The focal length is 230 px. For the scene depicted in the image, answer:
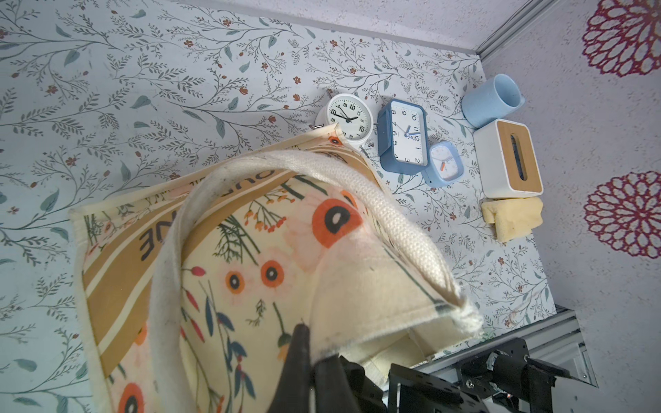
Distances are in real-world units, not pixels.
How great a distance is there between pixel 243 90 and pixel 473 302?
630 mm

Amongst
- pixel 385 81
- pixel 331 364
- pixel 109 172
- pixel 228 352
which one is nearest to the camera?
pixel 331 364

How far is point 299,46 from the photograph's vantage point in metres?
0.493

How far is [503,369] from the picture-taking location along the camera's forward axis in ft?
1.427

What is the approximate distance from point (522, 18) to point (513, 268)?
63.7 cm

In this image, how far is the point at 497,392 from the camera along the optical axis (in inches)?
17.53

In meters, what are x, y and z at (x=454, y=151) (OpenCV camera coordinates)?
(0.325, -0.114, 0.535)

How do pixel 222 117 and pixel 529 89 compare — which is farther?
pixel 529 89

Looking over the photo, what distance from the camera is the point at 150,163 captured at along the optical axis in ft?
1.200

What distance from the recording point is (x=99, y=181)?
34.1 centimetres

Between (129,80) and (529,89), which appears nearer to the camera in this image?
(129,80)

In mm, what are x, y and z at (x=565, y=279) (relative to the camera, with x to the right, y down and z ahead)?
(666, 188, 612)

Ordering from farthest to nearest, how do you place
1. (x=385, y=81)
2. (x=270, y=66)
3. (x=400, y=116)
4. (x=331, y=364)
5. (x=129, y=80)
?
(x=385, y=81), (x=400, y=116), (x=270, y=66), (x=129, y=80), (x=331, y=364)

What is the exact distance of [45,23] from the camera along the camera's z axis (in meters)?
0.359

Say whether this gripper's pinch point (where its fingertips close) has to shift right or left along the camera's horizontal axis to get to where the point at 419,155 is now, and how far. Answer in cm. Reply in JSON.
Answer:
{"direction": "right", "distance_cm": 22.2}

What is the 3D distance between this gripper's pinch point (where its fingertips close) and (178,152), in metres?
0.385

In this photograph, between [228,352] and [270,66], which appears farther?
[270,66]

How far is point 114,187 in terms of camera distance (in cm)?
34.5

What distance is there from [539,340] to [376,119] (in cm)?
61.5

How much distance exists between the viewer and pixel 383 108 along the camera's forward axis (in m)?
0.529

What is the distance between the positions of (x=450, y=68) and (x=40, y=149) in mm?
866

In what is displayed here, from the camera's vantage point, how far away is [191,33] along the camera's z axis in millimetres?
427

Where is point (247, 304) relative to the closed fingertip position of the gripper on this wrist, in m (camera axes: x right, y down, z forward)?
(-0.041, 0.007, 0.045)

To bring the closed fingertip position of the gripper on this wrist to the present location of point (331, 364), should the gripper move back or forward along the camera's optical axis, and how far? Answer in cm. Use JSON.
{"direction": "back", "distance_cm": 2.5}

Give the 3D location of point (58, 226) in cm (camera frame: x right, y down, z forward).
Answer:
(-35.2, 2.9, 31.7)

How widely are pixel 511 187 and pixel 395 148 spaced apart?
1.012 ft

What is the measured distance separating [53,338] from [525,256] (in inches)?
35.94
